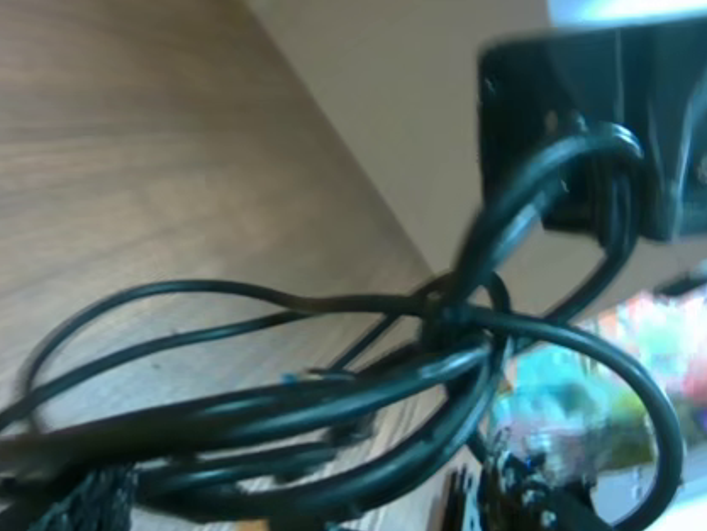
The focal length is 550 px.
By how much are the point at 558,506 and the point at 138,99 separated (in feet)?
1.772

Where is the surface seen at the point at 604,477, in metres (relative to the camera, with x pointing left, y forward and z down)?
(-0.206, 0.461, 0.175)

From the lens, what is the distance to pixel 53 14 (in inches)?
18.87

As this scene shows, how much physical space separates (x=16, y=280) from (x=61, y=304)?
0.099ft

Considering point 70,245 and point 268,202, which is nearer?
point 70,245

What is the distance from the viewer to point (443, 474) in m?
0.631

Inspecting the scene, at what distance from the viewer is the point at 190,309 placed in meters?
0.427

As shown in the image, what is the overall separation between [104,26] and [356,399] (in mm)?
573

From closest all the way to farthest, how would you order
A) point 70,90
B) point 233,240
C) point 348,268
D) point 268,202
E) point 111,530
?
point 111,530, point 70,90, point 233,240, point 268,202, point 348,268

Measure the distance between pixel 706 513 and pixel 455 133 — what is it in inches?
25.21

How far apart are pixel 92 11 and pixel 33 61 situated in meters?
0.139

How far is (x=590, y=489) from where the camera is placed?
458 mm

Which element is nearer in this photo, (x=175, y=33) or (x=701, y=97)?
(x=701, y=97)

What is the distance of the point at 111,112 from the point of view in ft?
1.556

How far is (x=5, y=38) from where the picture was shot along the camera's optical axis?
0.413m

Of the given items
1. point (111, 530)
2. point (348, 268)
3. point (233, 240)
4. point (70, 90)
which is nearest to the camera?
point (111, 530)

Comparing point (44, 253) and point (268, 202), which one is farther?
point (268, 202)

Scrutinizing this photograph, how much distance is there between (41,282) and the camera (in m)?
0.329

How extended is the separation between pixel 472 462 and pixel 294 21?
74.1 centimetres

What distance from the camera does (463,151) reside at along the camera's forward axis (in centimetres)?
90.8

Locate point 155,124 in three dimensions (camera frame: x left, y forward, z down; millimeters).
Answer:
(192, 522, -136)

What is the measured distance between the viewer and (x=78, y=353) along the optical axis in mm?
325

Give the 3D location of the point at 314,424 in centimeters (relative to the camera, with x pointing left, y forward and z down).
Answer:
(0.6, 8.6, 2.5)
